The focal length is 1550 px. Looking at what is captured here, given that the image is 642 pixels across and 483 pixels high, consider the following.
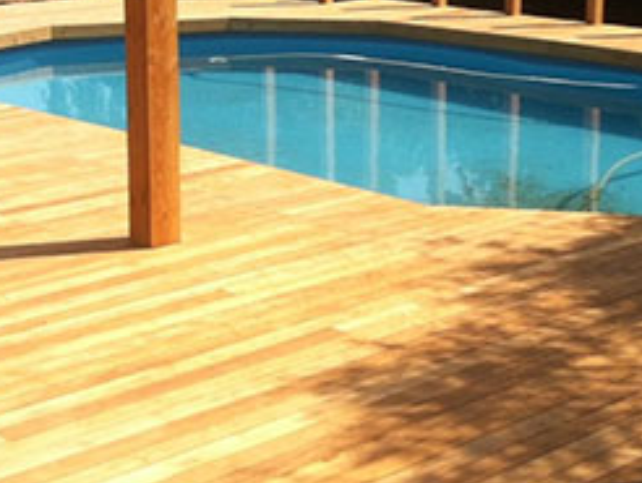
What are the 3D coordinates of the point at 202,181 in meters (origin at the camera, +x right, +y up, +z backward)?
(-0.46, 0.23, -6.06)

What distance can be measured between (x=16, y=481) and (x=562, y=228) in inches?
96.2

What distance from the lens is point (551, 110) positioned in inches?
372

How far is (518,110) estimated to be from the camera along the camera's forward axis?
9476 millimetres

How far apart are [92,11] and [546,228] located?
7.10m

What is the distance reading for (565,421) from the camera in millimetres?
3539

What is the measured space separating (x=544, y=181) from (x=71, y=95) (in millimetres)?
3621

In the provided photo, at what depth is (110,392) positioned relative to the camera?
3.80 meters

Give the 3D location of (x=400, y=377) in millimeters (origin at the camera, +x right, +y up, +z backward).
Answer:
(196, -331, -3844)

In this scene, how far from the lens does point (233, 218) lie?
5462 millimetres

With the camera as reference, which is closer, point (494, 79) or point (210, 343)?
point (210, 343)

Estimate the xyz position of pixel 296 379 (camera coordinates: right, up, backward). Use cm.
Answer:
(-6, -34, -385)

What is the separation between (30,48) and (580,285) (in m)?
7.04

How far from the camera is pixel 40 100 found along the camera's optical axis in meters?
10.0

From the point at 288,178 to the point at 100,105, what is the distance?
415 cm

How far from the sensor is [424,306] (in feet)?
14.5

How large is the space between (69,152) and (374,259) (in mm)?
2195

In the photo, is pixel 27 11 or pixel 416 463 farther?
pixel 27 11

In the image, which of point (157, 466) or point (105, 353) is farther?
point (105, 353)

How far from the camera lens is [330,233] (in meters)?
5.23

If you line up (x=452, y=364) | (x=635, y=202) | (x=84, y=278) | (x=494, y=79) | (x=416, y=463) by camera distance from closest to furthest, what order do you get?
(x=416, y=463) → (x=452, y=364) → (x=84, y=278) → (x=635, y=202) → (x=494, y=79)

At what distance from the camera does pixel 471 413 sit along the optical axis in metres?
3.61

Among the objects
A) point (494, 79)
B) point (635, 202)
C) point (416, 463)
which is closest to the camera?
point (416, 463)
